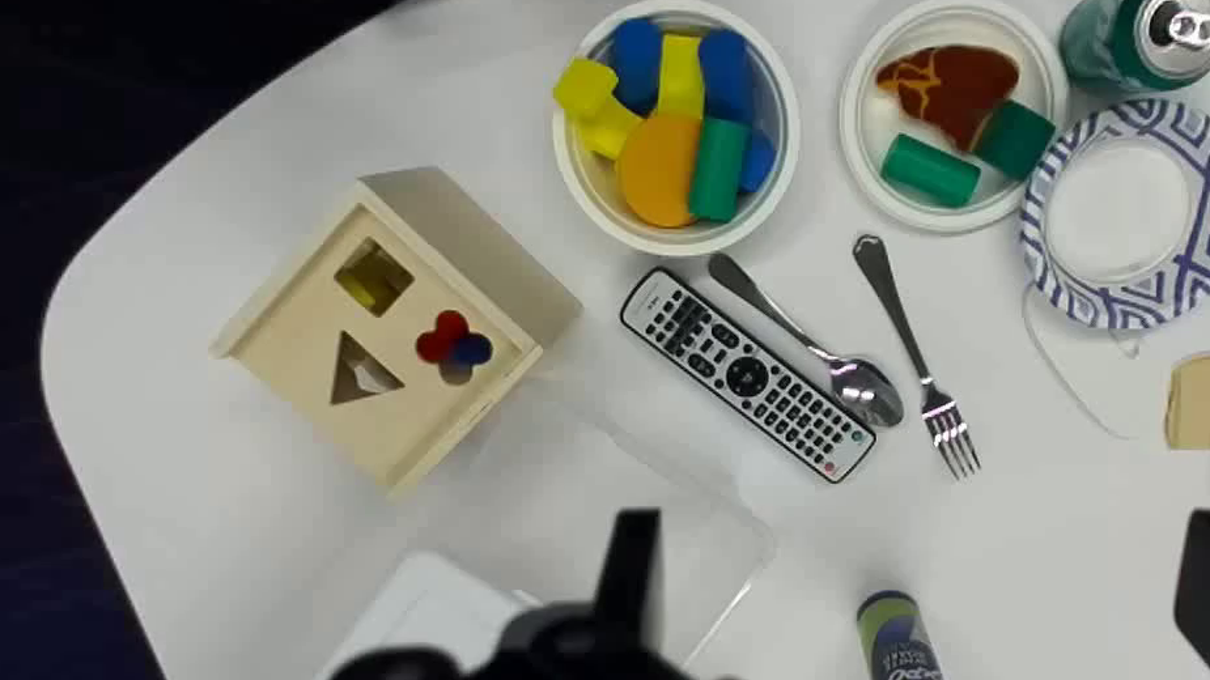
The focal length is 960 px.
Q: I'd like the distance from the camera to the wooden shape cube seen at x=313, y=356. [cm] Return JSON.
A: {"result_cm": 57.4}
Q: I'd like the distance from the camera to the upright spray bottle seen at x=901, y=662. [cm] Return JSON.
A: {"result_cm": 64.6}
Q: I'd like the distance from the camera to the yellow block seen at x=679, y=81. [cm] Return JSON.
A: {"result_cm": 60.8}
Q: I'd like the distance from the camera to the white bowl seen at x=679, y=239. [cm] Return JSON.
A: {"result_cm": 63.4}
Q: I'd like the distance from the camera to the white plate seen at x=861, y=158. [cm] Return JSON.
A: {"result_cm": 65.2}
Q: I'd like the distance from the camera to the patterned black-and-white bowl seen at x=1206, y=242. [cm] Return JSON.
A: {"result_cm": 67.0}
